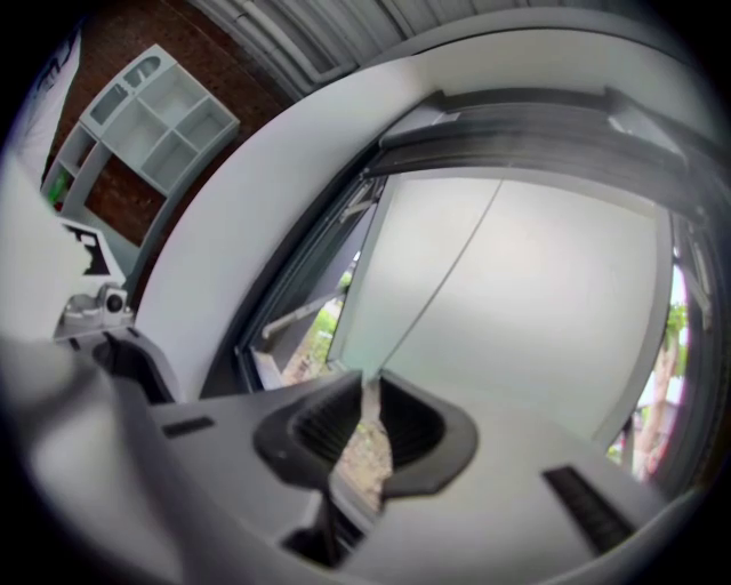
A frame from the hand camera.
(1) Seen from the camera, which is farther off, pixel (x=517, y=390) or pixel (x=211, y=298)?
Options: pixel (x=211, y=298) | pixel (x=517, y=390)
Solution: pixel (x=211, y=298)
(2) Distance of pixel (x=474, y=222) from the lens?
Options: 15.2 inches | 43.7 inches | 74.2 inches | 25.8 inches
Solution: 15.2 inches
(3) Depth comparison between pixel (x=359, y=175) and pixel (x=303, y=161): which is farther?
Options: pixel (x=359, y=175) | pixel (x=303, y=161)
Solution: pixel (x=359, y=175)
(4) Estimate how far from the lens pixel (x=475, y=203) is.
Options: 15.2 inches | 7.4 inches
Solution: 15.2 inches
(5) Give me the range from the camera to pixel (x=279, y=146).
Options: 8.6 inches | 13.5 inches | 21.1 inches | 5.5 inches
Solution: 13.5 inches
